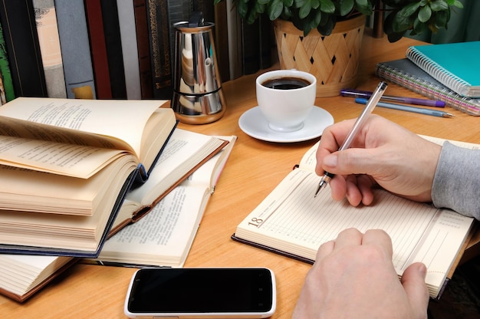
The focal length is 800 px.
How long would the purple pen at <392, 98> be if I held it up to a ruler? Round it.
14 cm

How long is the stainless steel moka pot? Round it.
14 cm

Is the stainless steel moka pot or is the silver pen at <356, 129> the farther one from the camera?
the stainless steel moka pot

